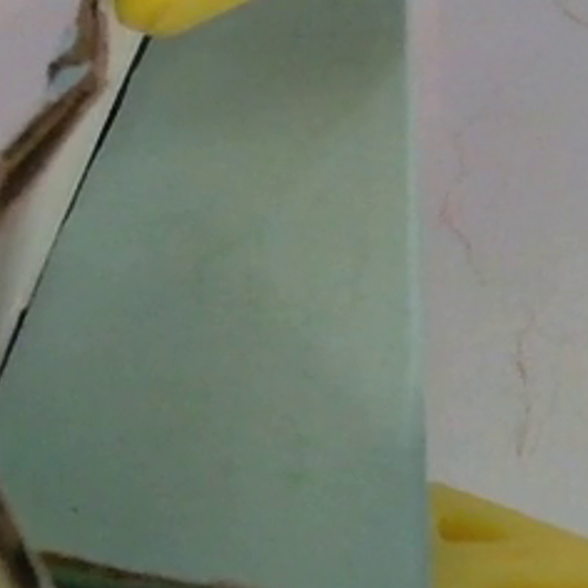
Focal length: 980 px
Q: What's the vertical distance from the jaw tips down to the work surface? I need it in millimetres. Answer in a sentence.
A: The tips are 100 mm up.
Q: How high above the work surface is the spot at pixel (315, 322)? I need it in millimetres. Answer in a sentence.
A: It's 133 mm up.
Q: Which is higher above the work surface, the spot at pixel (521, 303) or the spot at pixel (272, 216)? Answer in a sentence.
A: The spot at pixel (272, 216) is higher.
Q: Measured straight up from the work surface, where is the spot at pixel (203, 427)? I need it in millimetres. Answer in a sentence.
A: Its height is 133 mm.
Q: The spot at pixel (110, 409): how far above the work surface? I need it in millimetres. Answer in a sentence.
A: Its height is 135 mm.
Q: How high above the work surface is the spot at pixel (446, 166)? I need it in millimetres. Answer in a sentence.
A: Its height is 0 mm.
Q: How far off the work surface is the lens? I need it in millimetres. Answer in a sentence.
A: The camera is at 181 mm.
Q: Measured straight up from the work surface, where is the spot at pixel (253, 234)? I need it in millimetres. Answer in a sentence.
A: Its height is 135 mm.
